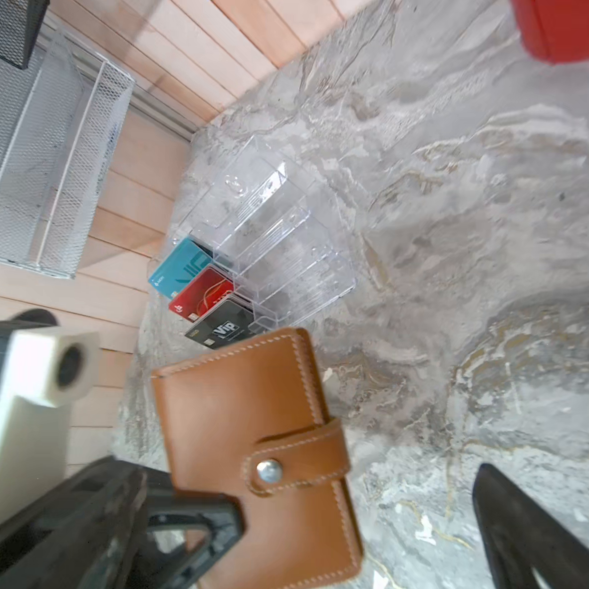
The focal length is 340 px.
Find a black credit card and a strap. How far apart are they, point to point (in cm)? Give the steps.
Black credit card: pixel (222, 328), depth ≈ 35.4 cm
Strap: pixel (309, 453), depth ≈ 14.2 cm
Difference across the image ≈ 9.5 cm
Depth difference = 35.4 - 14.2 = 21.2 cm
Distance = √(difference across the image² + depth difference²) = √(9.5² + 21.2²) = 23.2 cm
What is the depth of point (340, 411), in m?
0.262
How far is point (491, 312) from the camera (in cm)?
20.3
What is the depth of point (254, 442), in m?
0.148
